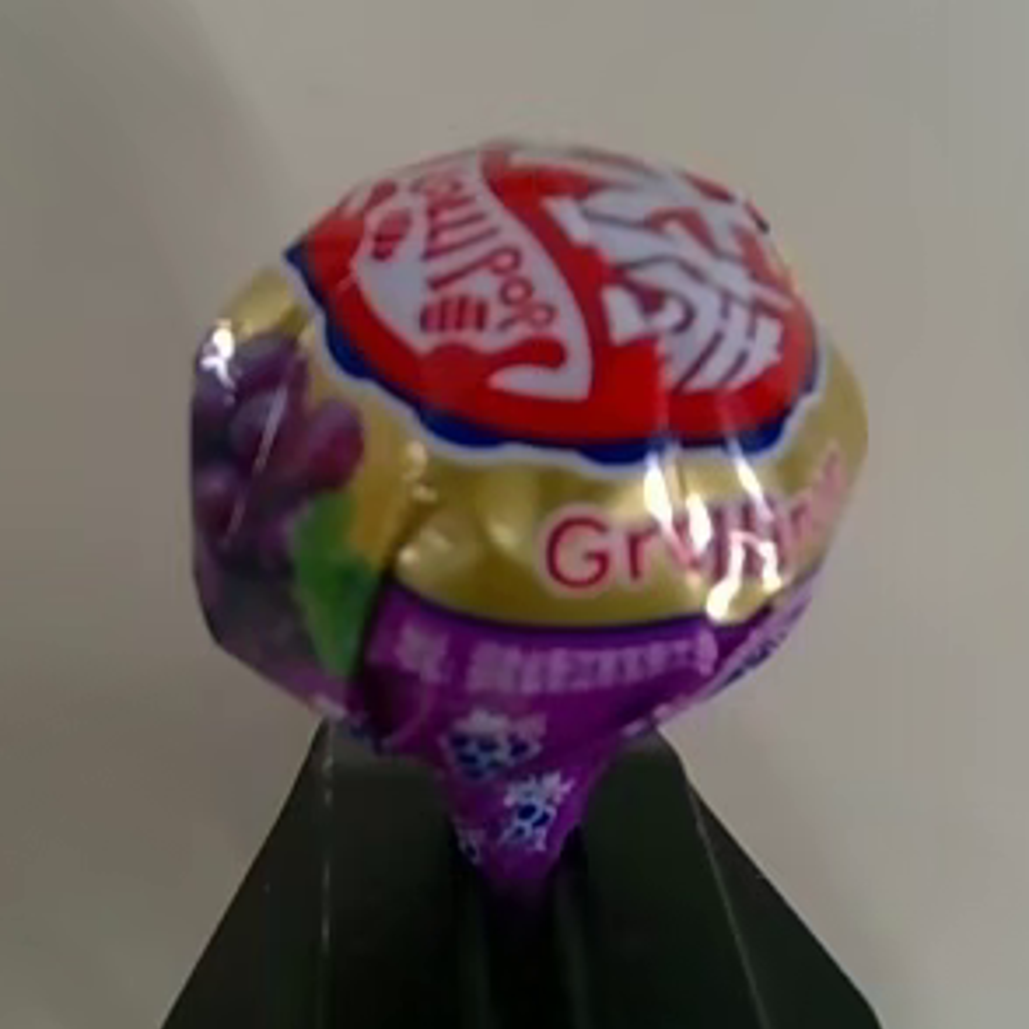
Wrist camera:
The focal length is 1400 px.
Edge to edge, the purple-wrapped lollipop spans 3.3 cm.
The distance from the camera to the purple-wrapped lollipop is 6.0 cm.
